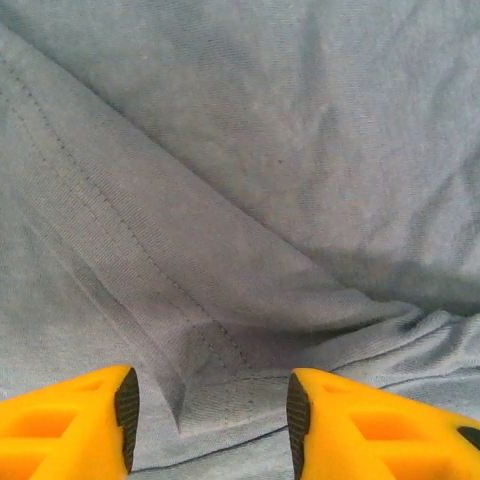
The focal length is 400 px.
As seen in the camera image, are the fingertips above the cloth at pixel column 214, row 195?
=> No.
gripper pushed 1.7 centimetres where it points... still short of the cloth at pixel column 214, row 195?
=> Yes.
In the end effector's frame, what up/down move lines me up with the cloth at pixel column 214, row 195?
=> 3.4 centimetres up.
